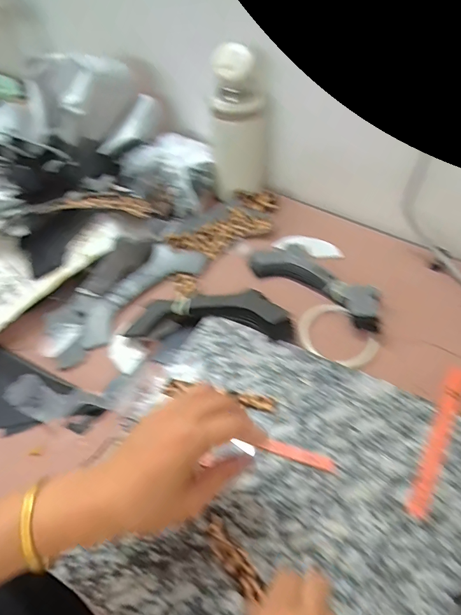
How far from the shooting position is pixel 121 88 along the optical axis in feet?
2.12

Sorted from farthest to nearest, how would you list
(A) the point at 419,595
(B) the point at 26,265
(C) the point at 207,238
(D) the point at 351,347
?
(C) the point at 207,238 > (B) the point at 26,265 > (D) the point at 351,347 > (A) the point at 419,595

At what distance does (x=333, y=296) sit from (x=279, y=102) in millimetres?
311

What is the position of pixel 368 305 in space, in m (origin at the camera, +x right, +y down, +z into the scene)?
(0.173, -0.002, 0.477)

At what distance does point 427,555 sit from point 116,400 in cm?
31.6

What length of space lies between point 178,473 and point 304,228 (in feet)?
1.50

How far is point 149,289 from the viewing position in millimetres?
525

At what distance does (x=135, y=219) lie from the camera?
559 millimetres

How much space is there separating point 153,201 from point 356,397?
427mm

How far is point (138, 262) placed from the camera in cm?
54.4

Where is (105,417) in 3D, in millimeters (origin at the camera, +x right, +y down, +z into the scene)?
(-134, 118, 408)

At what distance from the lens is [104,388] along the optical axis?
438 mm

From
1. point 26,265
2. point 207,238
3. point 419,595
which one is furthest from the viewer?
point 207,238

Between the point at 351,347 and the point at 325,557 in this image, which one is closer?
the point at 325,557

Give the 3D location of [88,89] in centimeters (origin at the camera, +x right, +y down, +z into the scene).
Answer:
(-22.5, -34.7, 60.8)

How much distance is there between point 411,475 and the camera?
351 mm

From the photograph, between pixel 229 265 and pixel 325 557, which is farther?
pixel 229 265

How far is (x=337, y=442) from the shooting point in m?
0.37

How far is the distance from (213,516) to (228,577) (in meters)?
0.04

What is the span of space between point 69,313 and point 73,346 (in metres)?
0.05

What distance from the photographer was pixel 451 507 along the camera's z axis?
33.1cm

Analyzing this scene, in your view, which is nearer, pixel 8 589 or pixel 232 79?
pixel 8 589

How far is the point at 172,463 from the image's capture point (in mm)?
250
